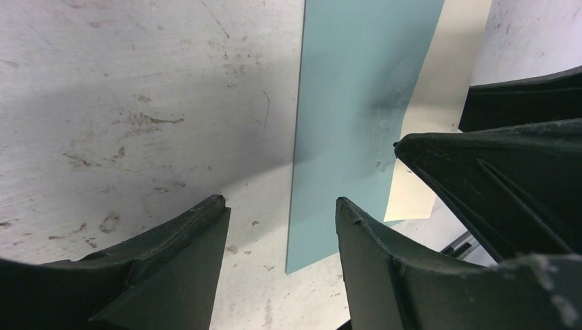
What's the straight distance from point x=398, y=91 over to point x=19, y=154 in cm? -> around 19.0 cm
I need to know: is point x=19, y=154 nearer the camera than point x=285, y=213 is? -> yes
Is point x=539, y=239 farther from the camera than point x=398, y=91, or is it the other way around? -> point x=398, y=91
